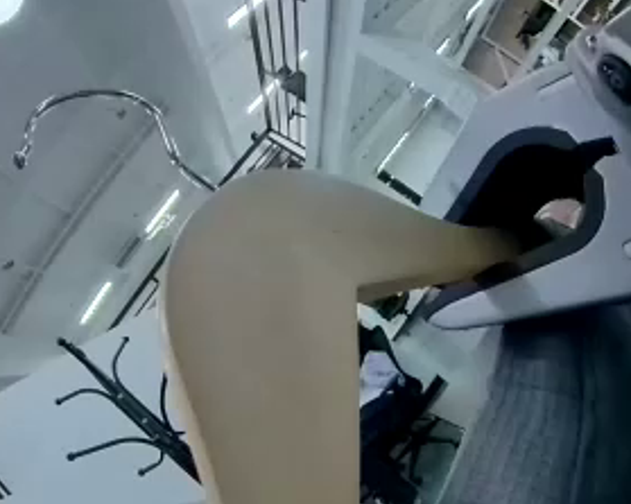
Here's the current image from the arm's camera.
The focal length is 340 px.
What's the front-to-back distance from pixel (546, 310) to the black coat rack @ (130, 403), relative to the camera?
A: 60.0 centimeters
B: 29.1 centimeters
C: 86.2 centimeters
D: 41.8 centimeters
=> A
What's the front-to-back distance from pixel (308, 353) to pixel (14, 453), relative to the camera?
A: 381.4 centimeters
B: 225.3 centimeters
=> B
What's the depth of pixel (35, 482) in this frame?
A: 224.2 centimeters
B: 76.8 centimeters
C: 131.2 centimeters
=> A
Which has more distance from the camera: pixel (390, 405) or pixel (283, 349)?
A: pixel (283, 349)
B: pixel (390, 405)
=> B
